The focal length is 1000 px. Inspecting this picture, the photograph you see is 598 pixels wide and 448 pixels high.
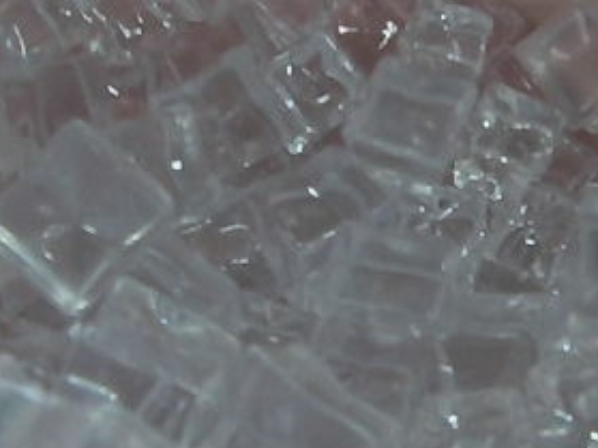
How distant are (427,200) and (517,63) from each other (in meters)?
0.046

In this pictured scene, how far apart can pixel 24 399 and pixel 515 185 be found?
0.121 metres

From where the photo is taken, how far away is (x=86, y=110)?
205 millimetres

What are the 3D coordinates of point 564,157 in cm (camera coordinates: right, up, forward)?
(5.8, 1.4, 21.4)

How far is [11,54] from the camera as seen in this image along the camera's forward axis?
0.194 metres

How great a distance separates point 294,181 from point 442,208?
3.1 cm

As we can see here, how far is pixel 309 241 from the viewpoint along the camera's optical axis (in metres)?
0.200

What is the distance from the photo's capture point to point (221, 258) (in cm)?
19.8

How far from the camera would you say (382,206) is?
200 millimetres

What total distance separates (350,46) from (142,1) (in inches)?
1.83

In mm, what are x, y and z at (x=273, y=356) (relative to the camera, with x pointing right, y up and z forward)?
(-4, -20, 148)

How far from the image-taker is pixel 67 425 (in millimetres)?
110

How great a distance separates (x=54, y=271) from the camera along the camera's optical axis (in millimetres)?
164

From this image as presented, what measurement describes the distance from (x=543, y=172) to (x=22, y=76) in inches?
4.22

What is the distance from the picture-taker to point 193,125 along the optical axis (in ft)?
0.667

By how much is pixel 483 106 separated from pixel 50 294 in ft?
0.327

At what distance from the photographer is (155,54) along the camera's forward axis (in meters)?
0.214

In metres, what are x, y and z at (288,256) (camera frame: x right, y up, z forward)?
(-0.002, -0.006, 0.198)
